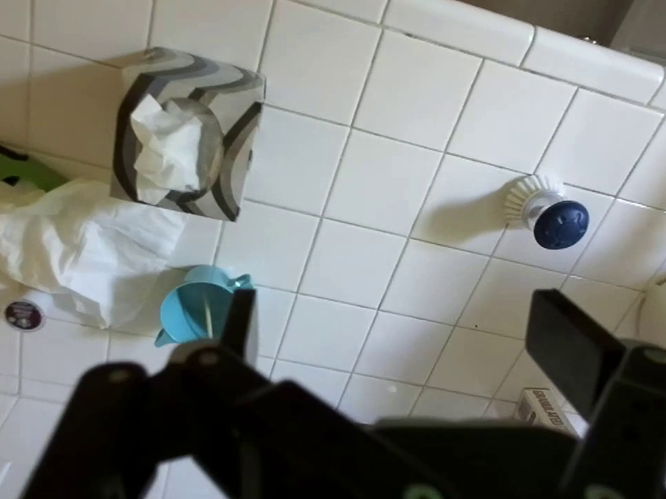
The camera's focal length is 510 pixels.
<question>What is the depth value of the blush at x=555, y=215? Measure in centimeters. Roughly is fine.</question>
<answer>about 55 cm</answer>
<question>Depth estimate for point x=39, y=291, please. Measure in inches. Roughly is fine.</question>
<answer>about 23 in</answer>
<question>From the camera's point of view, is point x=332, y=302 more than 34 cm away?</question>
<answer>yes</answer>
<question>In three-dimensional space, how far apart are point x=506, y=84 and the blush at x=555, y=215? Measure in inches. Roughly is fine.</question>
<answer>about 6 in</answer>
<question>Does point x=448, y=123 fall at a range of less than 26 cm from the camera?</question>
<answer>no</answer>
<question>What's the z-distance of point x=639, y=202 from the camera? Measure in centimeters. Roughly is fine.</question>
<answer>about 64 cm</answer>
